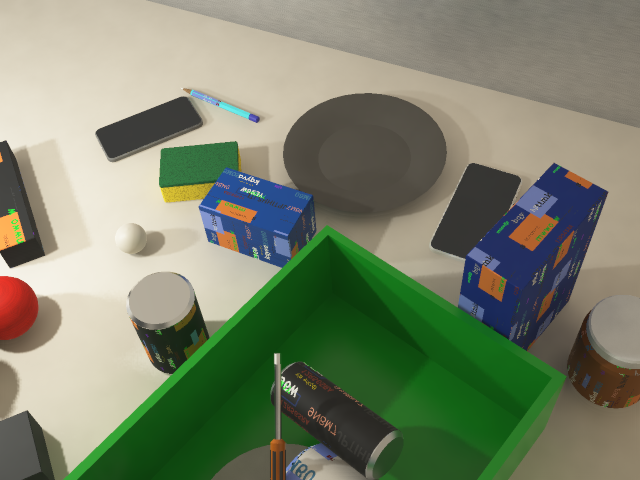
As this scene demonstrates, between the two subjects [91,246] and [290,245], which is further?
[91,246]

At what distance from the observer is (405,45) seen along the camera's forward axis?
3.858 ft

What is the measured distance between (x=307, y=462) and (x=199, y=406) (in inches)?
6.11

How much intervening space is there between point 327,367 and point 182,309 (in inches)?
7.24

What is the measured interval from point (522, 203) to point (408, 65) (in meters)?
0.489

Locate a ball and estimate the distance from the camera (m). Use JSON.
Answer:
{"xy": [130, 238], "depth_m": 0.991}

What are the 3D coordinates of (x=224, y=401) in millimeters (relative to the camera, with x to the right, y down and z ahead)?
(-107, 180, 879)

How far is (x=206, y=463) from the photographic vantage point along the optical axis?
2.761 ft

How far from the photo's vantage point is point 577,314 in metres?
0.930

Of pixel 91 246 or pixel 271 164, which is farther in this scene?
pixel 271 164

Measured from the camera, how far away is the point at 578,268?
87.6 centimetres

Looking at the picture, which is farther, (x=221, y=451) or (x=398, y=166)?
(x=398, y=166)

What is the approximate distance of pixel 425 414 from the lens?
862 millimetres

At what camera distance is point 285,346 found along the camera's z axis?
92.2cm

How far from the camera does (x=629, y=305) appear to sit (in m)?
0.816

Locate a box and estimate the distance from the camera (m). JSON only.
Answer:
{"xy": [258, 217], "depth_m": 0.951}

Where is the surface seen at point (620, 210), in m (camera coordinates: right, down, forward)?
(0.390, -0.038, 1.020)

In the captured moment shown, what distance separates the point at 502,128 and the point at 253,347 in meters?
0.501

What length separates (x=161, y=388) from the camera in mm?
768
